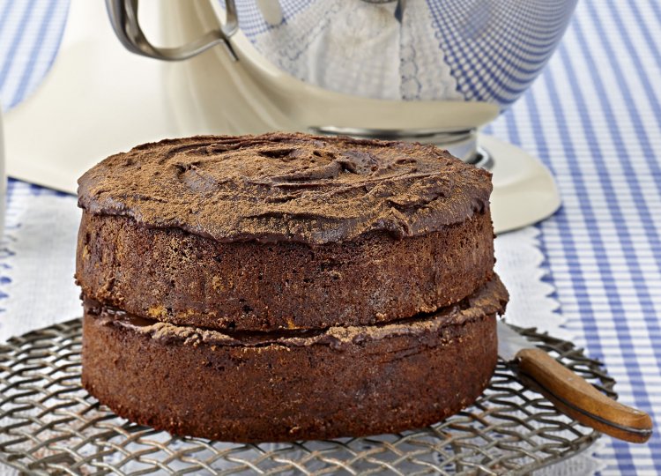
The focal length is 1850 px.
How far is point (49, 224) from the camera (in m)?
1.256
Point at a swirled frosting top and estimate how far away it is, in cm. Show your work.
Location: (286, 186)
Opposite edges: (78, 186), (487, 189)
Size in the image = sqrt((487 - 78)^2 + (189 - 186)^2) = 409 px
Physical size ≈ 19.7 cm
Depth = focal length * physical size / size in the image = 1850 * 19.7 / 409 = 89.1 cm
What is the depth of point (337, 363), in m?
0.872
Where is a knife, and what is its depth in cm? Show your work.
Location: (571, 390)
Opposite edges: (499, 341), (645, 440)
Size in the image = sqrt((645 - 499)^2 + (440 - 341)^2) = 176 px
Physical size ≈ 8.6 cm
Depth = focal length * physical size / size in the image = 1850 * 8.6 / 176 = 90.4 cm
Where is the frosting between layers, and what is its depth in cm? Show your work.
Location: (330, 335)
Opposite edges: (87, 314), (503, 310)
Size in the image = sqrt((503 - 87)^2 + (314 - 310)^2) = 416 px
Physical size ≈ 19.8 cm
Depth = focal length * physical size / size in the image = 1850 * 19.8 / 416 = 88.1 cm
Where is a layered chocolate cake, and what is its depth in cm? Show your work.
Location: (287, 285)
Opposite edges: (79, 281), (506, 292)
Size in the image = sqrt((506 - 79)^2 + (292 - 281)^2) = 427 px
Physical size ≈ 20.4 cm
Depth = focal length * physical size / size in the image = 1850 * 20.4 / 427 = 88.4 cm
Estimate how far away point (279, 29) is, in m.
1.237
